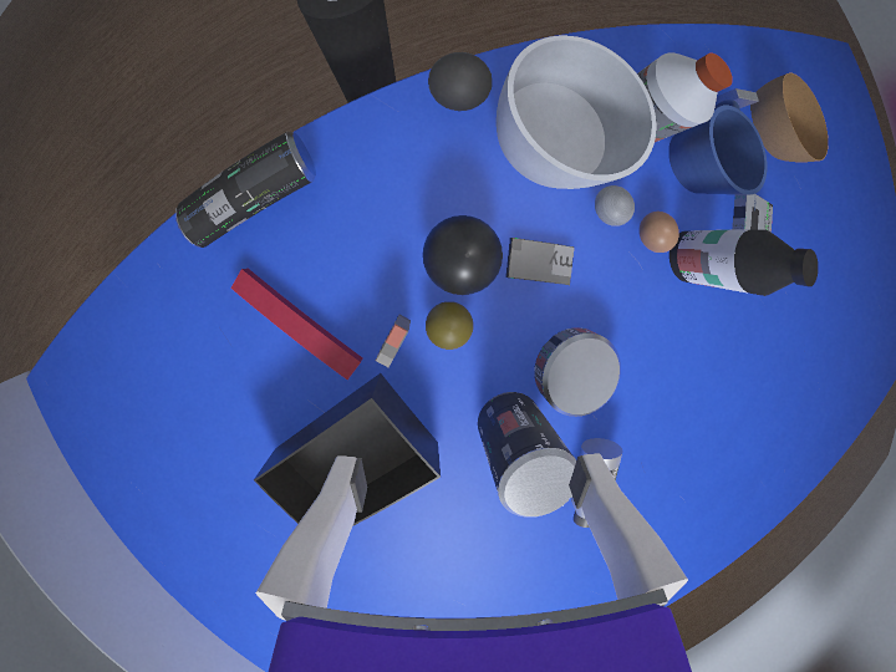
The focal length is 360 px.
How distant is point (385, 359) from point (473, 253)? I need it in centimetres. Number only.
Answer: 11
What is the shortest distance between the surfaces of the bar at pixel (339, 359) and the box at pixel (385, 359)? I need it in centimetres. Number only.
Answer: 2
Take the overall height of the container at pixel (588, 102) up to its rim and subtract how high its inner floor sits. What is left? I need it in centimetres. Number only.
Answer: 8
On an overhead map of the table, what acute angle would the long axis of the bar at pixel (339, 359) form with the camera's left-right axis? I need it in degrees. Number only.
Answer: 39
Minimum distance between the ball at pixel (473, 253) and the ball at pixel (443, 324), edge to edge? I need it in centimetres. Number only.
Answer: 1
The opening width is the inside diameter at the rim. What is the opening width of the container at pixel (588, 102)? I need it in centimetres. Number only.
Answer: 12
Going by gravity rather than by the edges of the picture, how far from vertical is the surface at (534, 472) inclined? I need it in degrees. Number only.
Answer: 90
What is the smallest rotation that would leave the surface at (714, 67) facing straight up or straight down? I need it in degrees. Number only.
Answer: 1
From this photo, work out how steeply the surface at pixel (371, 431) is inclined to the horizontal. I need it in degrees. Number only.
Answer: 0
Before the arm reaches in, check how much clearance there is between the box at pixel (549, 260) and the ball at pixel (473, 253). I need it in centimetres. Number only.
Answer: 2
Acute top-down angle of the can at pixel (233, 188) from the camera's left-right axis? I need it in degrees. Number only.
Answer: 23
